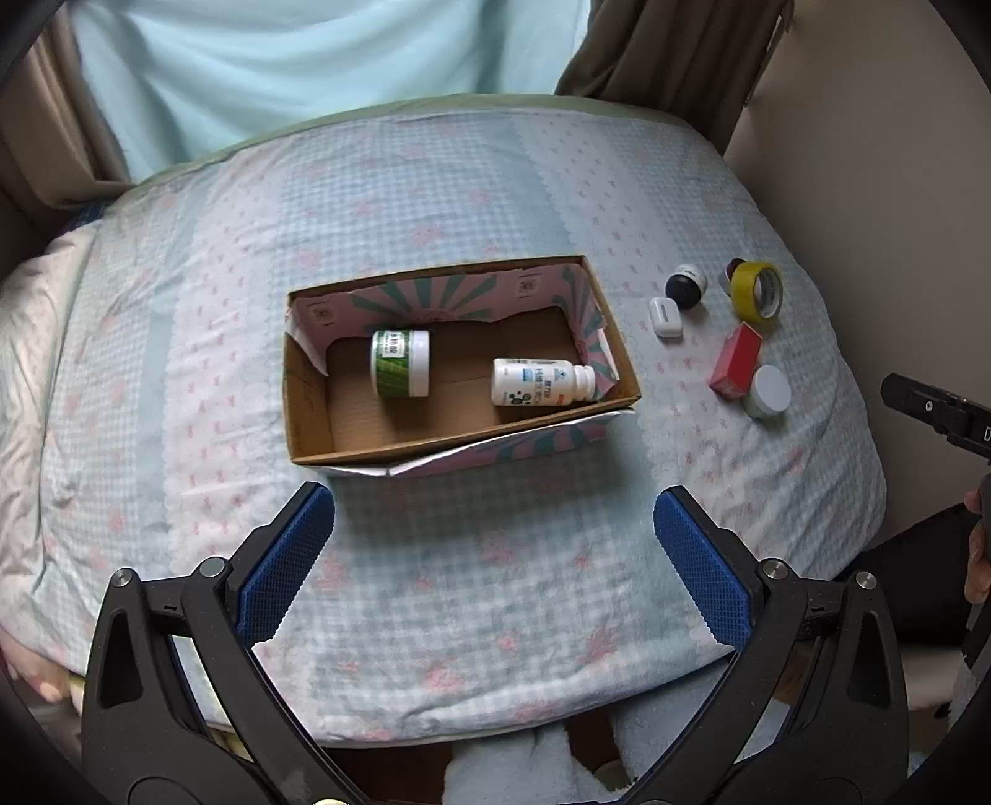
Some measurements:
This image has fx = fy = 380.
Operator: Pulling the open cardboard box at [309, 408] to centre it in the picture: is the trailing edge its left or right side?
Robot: Left
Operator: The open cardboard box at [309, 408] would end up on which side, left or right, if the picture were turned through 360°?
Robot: Left
